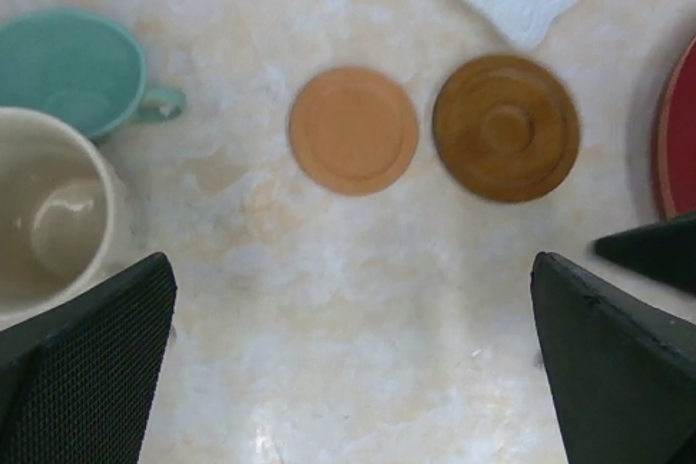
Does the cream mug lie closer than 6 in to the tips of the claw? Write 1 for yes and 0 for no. 0
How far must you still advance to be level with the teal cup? 8.8 in.
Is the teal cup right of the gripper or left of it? Left.
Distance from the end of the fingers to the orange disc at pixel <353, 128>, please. 11.2 in.
